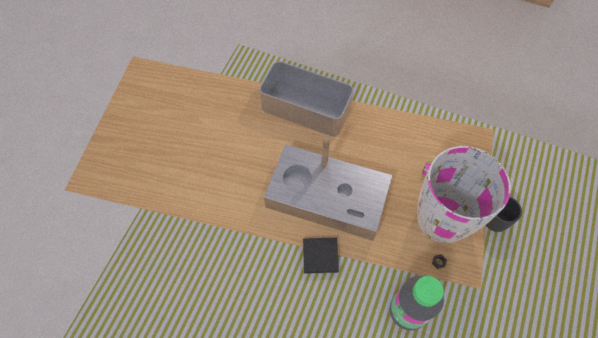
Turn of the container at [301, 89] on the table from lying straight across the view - 23°
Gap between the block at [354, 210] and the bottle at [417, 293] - 75 mm
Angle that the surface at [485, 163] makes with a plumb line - 1°
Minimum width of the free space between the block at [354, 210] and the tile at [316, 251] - 14 mm
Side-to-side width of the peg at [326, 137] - 9 mm
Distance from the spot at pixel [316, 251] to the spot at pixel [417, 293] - 164 mm
